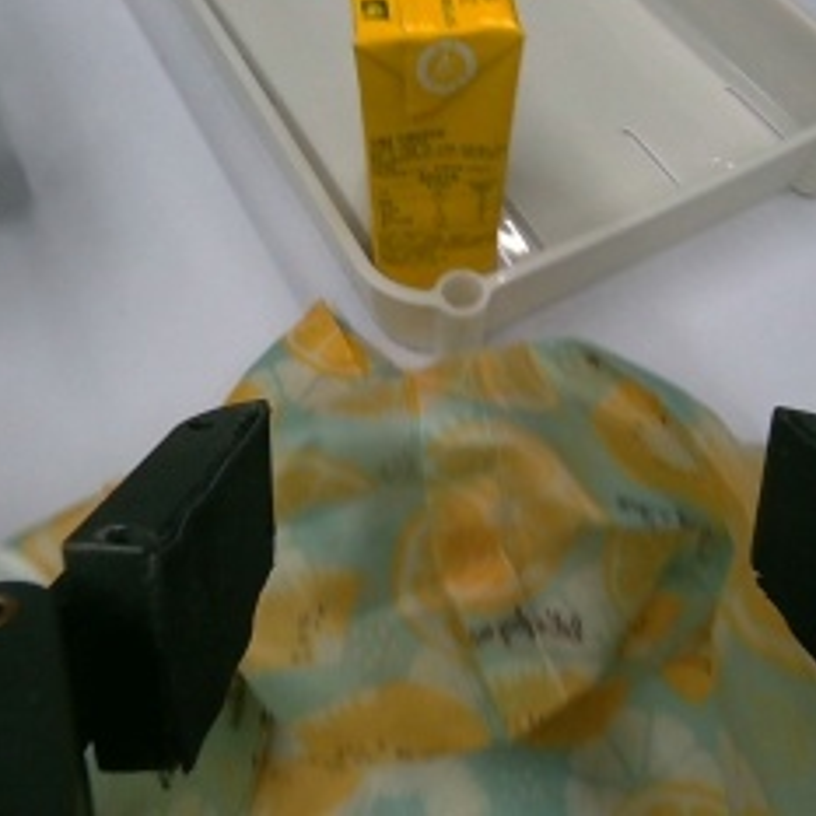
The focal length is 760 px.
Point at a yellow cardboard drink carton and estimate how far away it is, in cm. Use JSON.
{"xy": [439, 33], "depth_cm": 18.5}
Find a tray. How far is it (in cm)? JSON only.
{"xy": [691, 89], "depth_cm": 32.6}
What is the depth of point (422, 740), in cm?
17.2
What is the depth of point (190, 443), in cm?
8.7
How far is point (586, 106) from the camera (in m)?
0.319
